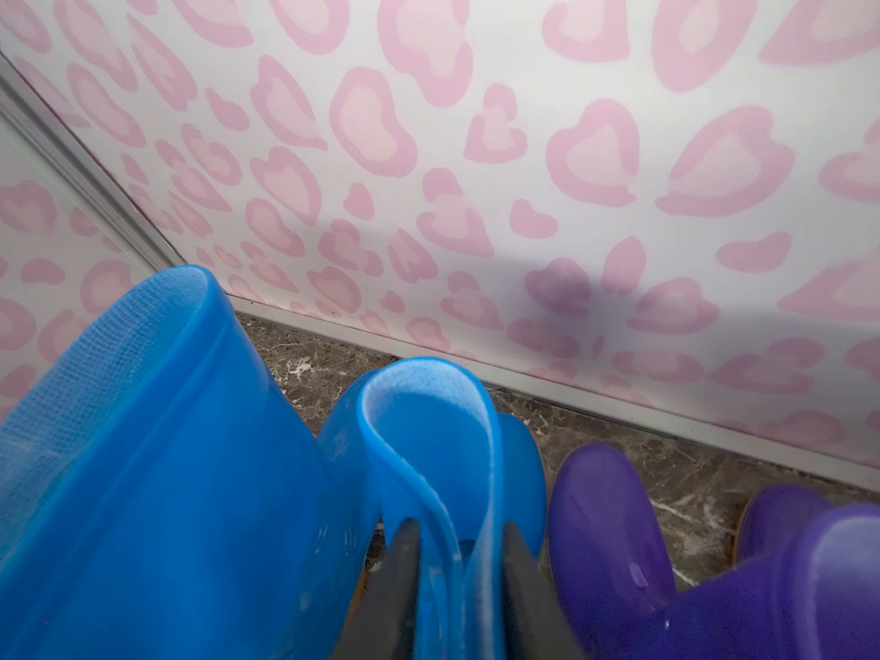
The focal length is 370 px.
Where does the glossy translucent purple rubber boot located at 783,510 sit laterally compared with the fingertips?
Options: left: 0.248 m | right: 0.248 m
right: 0.248 m
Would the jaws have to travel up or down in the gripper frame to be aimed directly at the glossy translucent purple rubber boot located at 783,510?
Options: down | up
down
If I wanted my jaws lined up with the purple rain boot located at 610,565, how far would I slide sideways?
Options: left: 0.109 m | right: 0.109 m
right: 0.109 m
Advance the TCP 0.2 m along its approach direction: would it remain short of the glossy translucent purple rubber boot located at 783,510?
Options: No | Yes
No
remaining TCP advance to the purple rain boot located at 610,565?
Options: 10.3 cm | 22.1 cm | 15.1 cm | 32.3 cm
10.3 cm
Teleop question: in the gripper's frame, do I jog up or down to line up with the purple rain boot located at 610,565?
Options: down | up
down
